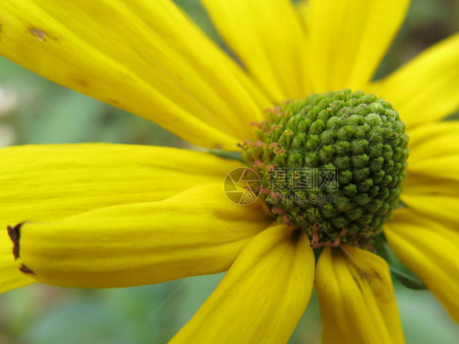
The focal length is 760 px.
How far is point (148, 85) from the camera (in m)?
0.09
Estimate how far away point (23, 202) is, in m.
0.08
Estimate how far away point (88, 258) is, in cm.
7.2
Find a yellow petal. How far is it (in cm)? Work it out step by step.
Location: (142, 240)
Edges: (18, 260), (269, 220)
Apparent size = √((269 - 18)² + (260 - 220)²) = 254 px
Real size ≈ 2.5 cm
Distance from the camera = focal length · real size / apparent size = 760 · 2.5 / 254 = 7.5 cm
